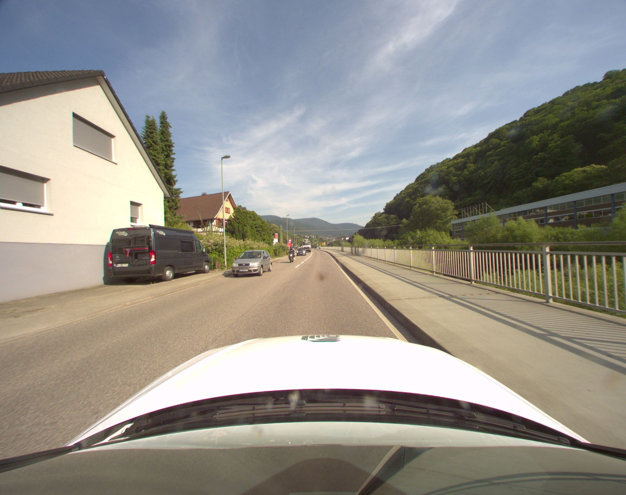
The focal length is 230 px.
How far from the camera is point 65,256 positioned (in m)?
8.76

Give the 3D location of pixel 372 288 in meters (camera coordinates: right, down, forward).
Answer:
(1.72, 1.32, 7.37)

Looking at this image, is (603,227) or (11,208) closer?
(11,208)

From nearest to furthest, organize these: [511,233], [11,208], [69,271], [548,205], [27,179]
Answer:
[11,208] → [27,179] → [69,271] → [511,233] → [548,205]

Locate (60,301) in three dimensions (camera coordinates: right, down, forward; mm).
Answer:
(-7870, 1682, 7167)

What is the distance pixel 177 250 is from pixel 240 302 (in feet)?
22.9

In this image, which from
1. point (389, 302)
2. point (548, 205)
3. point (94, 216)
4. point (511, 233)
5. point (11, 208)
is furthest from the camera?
point (548, 205)

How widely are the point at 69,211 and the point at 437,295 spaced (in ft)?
43.1

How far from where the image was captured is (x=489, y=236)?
44.2 meters

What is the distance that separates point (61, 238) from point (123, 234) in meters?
1.78

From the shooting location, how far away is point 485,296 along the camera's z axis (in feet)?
17.9

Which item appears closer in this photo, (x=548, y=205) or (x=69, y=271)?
(x=69, y=271)

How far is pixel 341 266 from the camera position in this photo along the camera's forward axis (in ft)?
55.9

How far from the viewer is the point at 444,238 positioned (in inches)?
2419

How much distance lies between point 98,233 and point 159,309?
700 cm

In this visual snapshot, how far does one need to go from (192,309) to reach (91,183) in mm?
8482

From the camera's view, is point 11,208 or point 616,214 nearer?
point 11,208

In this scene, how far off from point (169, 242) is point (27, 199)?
444cm

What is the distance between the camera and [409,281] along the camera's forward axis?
8142 millimetres

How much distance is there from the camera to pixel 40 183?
323 inches

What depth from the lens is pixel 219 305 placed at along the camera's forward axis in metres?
6.27

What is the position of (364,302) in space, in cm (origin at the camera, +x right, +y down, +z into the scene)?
(125, 148, 619)

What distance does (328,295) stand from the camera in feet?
24.3
